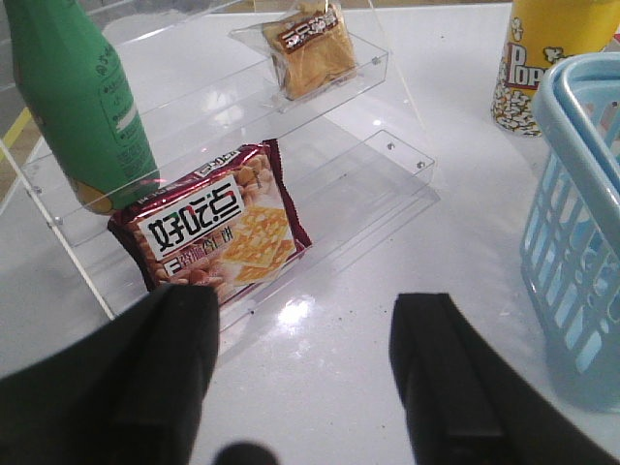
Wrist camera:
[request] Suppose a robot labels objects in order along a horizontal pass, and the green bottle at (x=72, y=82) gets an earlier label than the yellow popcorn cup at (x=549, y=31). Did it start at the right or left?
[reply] left
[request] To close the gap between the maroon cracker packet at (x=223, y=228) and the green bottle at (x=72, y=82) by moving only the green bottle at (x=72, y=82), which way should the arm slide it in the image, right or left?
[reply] right
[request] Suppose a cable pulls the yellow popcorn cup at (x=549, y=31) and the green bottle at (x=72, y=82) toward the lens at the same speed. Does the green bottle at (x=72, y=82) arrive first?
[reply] yes
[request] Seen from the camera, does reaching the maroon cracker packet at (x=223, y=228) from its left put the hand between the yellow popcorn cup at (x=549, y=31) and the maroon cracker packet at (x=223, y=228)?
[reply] no
